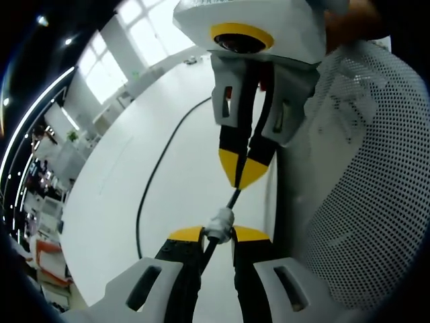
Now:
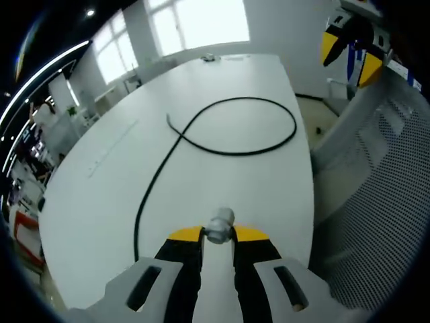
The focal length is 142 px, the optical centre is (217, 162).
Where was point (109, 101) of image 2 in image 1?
[107, 119]
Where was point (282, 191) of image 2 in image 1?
hidden
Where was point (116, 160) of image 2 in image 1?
[119, 173]
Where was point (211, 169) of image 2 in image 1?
[189, 167]
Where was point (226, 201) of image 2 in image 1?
[200, 190]
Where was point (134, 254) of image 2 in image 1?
[138, 243]
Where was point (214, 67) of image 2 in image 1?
[198, 68]
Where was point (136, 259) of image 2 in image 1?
[140, 247]
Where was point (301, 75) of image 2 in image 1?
hidden
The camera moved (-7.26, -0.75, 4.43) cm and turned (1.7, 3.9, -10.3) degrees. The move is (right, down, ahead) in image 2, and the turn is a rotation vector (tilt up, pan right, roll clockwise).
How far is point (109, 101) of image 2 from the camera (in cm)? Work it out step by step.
Same point in image 1: (107, 119)
Lens distortion: too large to triangulate
Depth ≈ 219.7 cm
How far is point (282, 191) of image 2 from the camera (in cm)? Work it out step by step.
Same point in image 1: hidden, so can't triangulate
Depth ≈ 20.5 cm
